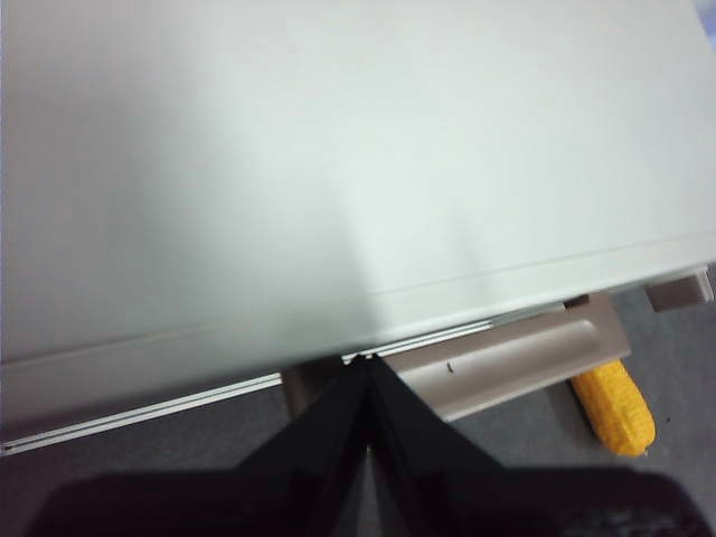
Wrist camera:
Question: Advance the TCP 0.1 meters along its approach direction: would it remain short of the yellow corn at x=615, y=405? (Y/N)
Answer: Y

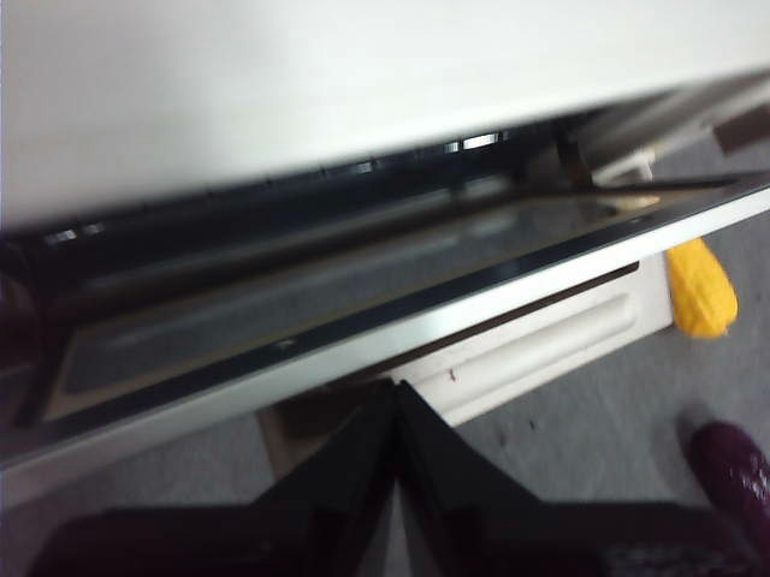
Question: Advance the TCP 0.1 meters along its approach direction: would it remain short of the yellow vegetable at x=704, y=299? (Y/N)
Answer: Y

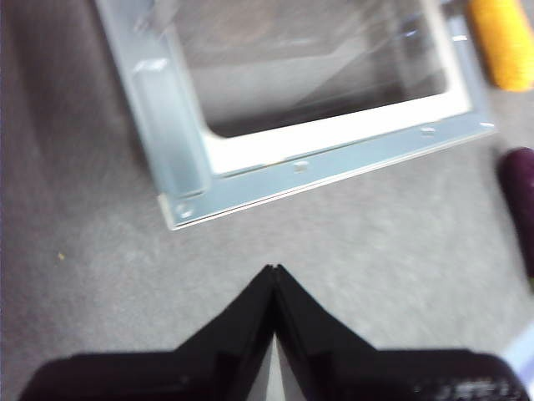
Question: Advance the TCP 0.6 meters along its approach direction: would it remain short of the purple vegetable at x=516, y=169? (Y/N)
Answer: N

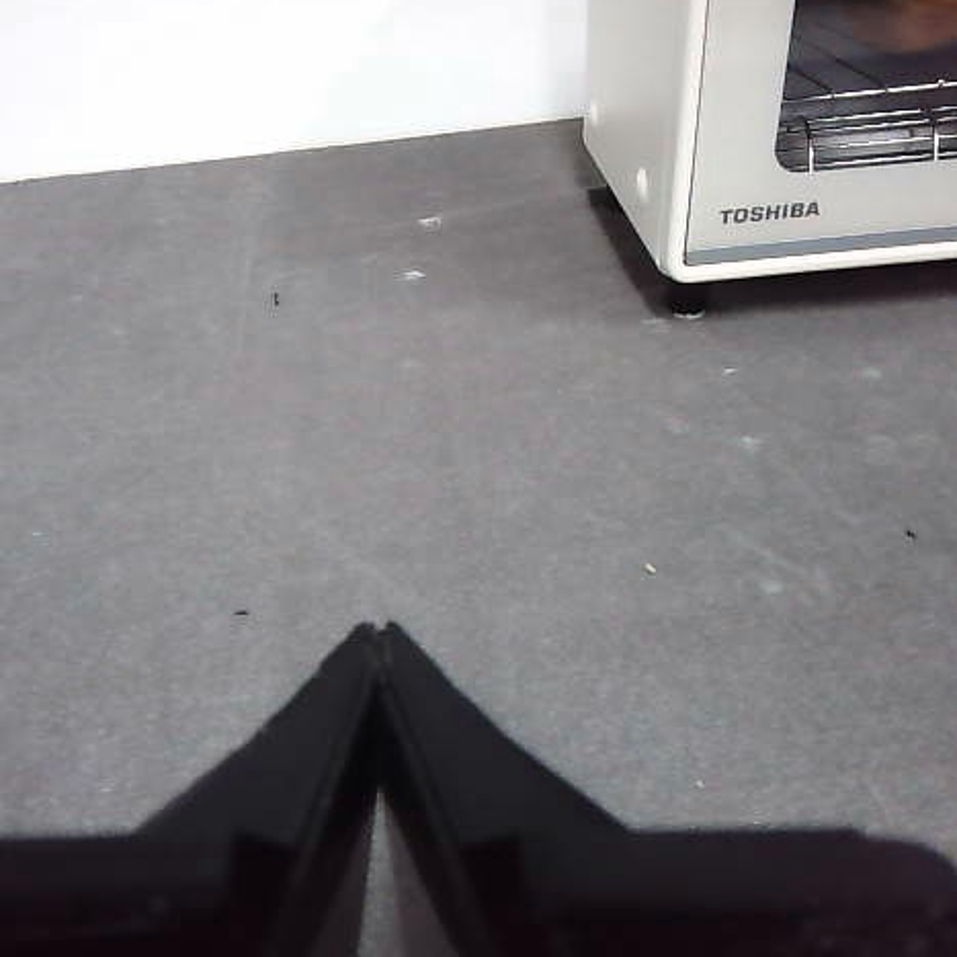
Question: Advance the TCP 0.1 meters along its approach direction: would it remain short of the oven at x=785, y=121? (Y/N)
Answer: Y

